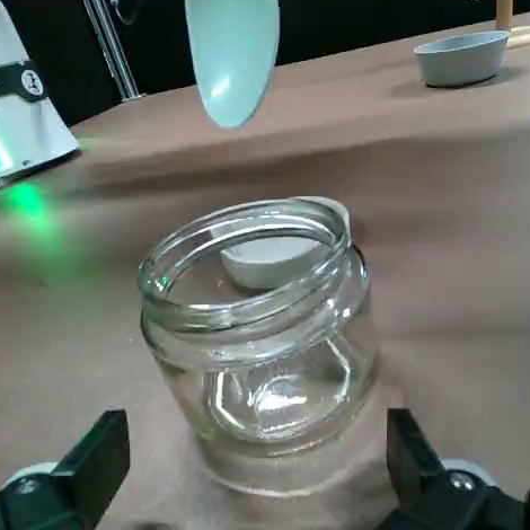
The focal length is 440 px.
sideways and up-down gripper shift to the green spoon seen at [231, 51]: 3.6cm to the left, 20.4cm up
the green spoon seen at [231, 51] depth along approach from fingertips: 23.2cm
